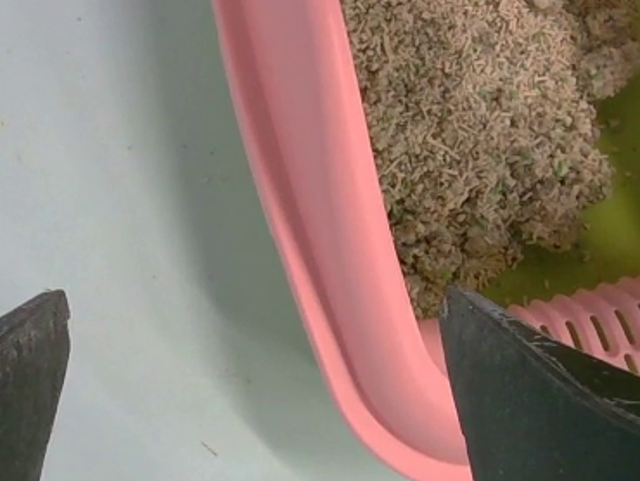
Work out how far the surface at (495, 455) is from the surface at (485, 379).
Approx. 0.5 inches.

I'm checking: the surface at (222, 139) further than 40 inches from the camera? Yes or no?
No.

From where this photo was taken, how far away is the surface at (21, 291)?
Approx. 13.6 inches.

